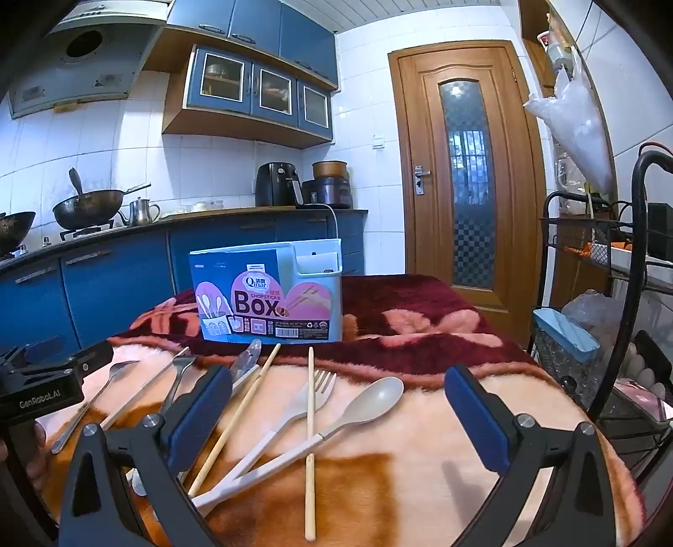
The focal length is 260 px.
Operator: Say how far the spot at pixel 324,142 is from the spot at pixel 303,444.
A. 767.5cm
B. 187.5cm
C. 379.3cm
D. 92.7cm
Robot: B
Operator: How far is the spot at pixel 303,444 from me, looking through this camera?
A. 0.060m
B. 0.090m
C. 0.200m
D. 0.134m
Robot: D
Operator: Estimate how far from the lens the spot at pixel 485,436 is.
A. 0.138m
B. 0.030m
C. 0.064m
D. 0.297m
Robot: C
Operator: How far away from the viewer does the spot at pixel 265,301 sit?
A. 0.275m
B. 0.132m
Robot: A
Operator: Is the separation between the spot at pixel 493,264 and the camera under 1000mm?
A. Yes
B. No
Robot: B
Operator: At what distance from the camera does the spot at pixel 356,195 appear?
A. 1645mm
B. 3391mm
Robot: A
